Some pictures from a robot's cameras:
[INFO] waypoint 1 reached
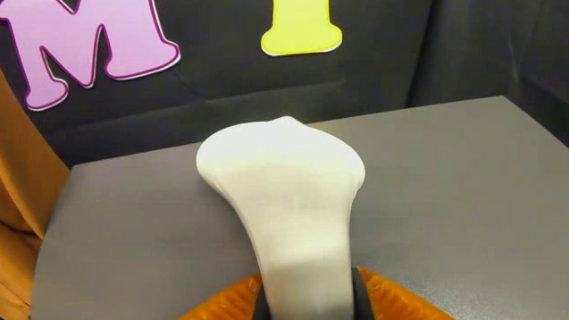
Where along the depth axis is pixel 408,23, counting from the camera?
22 inches.
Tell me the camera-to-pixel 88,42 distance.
18 inches.
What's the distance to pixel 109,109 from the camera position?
23 inches.
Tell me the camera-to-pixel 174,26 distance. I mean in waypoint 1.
20 inches.
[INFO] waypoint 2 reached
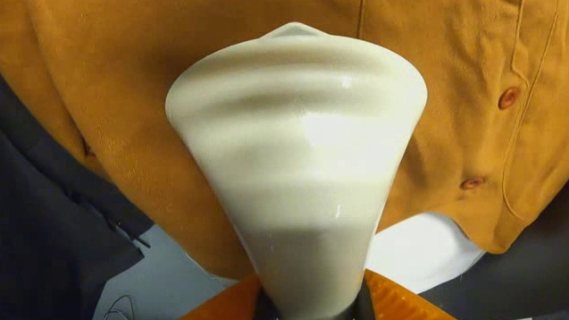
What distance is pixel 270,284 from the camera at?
4 inches.
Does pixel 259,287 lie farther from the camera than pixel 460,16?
Yes.
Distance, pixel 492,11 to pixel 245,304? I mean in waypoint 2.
7 inches.
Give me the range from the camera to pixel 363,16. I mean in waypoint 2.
4 inches.
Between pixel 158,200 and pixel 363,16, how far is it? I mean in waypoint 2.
6 inches.
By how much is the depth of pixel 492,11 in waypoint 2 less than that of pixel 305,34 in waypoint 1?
18 inches.
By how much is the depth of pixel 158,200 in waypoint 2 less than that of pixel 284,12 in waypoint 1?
14 inches.
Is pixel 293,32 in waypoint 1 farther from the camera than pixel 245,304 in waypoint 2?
Yes.
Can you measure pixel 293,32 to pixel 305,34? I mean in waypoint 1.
1 inch.
